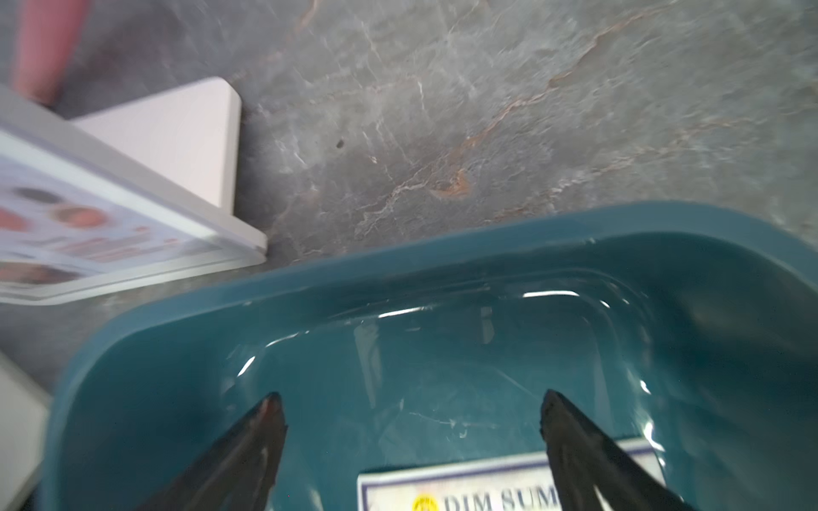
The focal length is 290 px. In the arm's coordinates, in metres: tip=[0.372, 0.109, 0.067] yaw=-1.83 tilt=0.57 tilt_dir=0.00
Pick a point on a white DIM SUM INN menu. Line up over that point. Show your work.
White DIM SUM INN menu: pixel (509, 483)
Spot straight below the gripper: (428, 365)
Offset right in the picture: about 0.039 m
Offset up in the picture: about -0.049 m
Picture right, in the arm's axes = (cos(yaw), sin(yaw)) = (cos(-1.83), sin(-1.83)) = (-0.256, -0.967)
Picture up, in the arm's axes = (-sin(yaw), cos(yaw)) = (0.967, -0.256)
Move = offset right * picture right + offset up * picture up = 0.039 * (-0.256, -0.967) + (-0.049) * (0.967, -0.256) = (-0.057, -0.025) m
Target = tip + move = (0.372, 0.109) + (-0.057, -0.025) = (0.315, 0.084) m
Distance to move = sqrt((-0.057)^2 + (-0.025)^2) = 0.062 m
Lined up before moving (within 0.02 m)? 0.062 >= 0.02, so no
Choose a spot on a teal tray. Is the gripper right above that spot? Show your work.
Teal tray: pixel (473, 345)
Spot straight below the gripper: (428, 365)
Offset right in the picture: about 0.022 m
Offset up in the picture: about 0.010 m
Picture right, in the arm's axes = (cos(yaw), sin(yaw)) = (cos(-1.83), sin(-1.83)) = (-0.256, -0.967)
Picture up, in the arm's axes = (-sin(yaw), cos(yaw)) = (0.967, -0.256)
Move = offset right * picture right + offset up * picture up = 0.022 * (-0.256, -0.967) + 0.010 * (0.967, -0.256) = (0.004, -0.024) m
Target = tip + move = (0.372, 0.109) + (0.004, -0.024) = (0.376, 0.085) m
Distance to move = sqrt(0.004^2 + (-0.024)^2) = 0.024 m
Lined up (within 0.02 m)? 0.024 >= 0.02, so no
